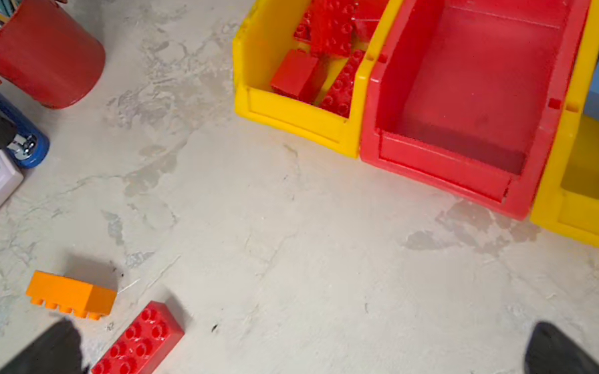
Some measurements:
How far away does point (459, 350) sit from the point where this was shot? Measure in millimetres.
325 millimetres
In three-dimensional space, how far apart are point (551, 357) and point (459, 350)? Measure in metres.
0.249 metres
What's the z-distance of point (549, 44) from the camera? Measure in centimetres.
36.6 centimetres
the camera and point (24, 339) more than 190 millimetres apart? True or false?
true
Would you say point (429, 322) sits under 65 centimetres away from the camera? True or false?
true
